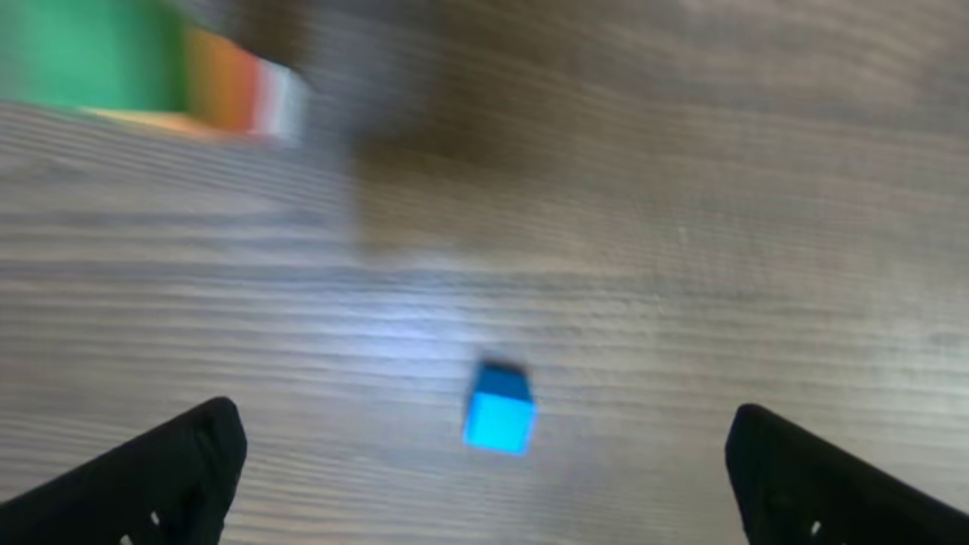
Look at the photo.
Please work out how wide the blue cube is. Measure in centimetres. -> 2.9cm
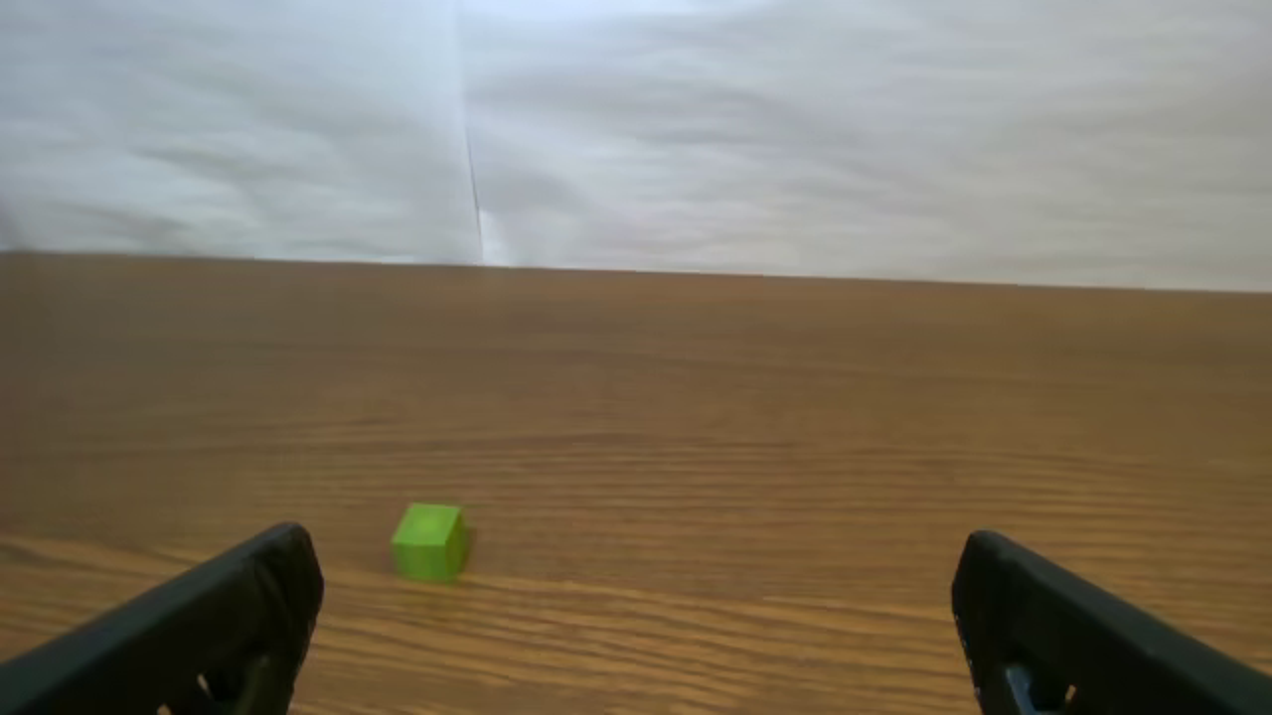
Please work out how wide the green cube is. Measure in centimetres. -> 3.5cm
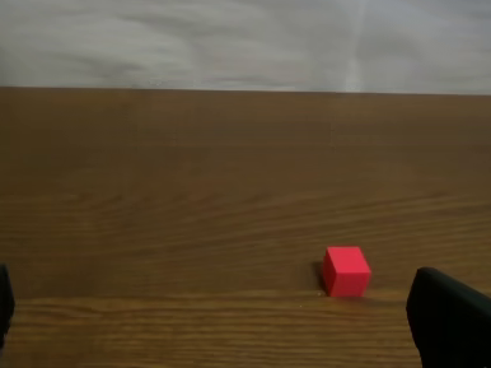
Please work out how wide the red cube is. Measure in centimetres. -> 3.4cm
